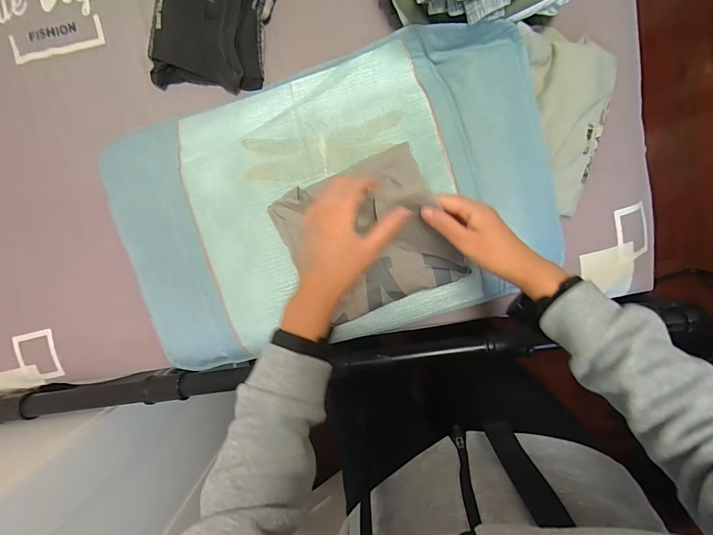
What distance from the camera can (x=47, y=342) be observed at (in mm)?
701

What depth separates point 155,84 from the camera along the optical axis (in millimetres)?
647

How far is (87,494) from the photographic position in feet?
1.90

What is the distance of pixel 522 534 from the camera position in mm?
210

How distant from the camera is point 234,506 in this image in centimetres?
30.1

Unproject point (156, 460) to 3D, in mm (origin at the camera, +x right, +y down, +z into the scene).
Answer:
(-371, 357, 690)

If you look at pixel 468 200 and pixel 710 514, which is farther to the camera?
pixel 468 200

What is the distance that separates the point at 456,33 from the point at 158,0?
0.49 m

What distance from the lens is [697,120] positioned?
3.912 feet

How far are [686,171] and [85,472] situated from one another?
5.875 feet

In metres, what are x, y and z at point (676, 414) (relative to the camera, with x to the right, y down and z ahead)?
(0.261, 0.120, 0.304)

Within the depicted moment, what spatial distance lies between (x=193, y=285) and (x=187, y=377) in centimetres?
16.0

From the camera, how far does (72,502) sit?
55.9cm

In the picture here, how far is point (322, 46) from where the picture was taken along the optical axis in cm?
65.0

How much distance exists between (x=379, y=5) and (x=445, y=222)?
1.401 ft

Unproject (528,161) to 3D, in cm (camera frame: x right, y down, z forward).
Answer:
(25.8, -16.0, 55.8)

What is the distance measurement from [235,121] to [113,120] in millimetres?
234

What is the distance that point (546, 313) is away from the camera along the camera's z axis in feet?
1.26

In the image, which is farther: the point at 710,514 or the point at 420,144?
the point at 420,144

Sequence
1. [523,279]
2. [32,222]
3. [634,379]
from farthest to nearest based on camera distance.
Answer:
1. [32,222]
2. [523,279]
3. [634,379]

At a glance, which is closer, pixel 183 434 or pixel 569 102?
pixel 569 102

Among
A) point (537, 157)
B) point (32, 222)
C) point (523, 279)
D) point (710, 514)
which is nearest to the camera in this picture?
point (710, 514)

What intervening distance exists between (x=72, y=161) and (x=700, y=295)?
5.948ft
